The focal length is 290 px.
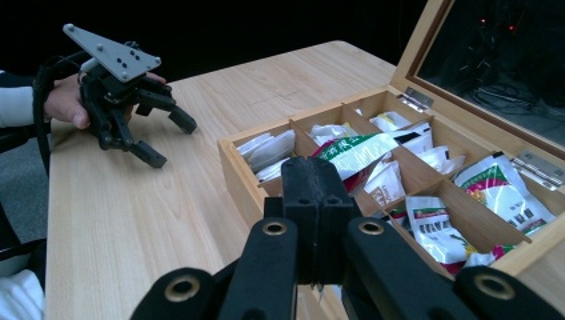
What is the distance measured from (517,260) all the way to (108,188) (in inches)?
15.55

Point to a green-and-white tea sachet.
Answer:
(356,152)

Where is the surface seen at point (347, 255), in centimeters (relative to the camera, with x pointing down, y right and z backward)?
(2.5, 1.7, -7.5)

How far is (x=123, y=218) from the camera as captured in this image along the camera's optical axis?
312 millimetres

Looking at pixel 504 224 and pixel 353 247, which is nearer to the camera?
pixel 353 247

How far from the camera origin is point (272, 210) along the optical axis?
0.294ft

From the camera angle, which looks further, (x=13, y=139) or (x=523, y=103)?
(x=13, y=139)

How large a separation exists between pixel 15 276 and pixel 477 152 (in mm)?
519

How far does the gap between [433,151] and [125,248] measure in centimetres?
33.1

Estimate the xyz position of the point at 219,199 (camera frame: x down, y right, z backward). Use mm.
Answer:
(45, -71, -329)

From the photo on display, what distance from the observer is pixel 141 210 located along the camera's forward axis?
1.050ft

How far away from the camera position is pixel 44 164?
392 millimetres

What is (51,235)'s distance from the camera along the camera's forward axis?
0.296m

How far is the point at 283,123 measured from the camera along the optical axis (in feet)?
1.003

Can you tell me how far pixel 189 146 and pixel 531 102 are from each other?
382 mm

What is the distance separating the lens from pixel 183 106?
1.575 feet

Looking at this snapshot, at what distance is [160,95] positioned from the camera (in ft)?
1.276
